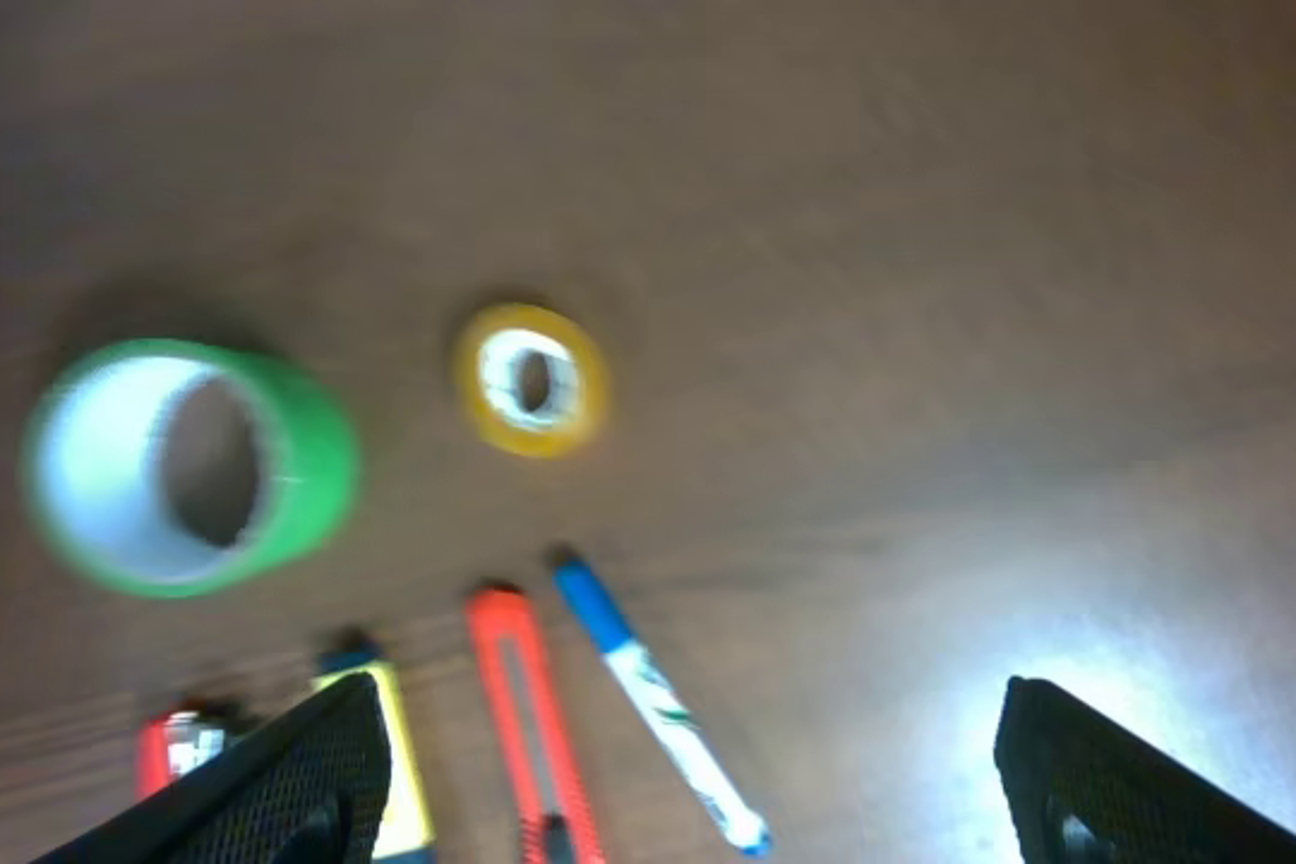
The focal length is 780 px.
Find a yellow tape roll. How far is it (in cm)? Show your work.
Location: (517, 334)
Edges: (500, 305), (565, 452)
Size in pixels = √((565 - 500)² + (452 - 305)²) = 161 px
Physical size ≈ 6.1 cm
Depth = focal length · physical size / size in pixels = 780 · 6.1 / 161 = 29.6 cm
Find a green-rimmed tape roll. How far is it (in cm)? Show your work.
Location: (116, 531)
Edges: (190, 344), (190, 594)
Size in pixels = 594 - 344 = 250 px
Physical size ≈ 8.6 cm
Depth = focal length · physical size / size in pixels = 780 · 8.6 / 250 = 26.8 cm
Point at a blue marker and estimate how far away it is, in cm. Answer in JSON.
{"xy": [591, 601], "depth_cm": 30.7}
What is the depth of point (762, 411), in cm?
31.8
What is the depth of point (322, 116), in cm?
31.3
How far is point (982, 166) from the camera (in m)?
0.317
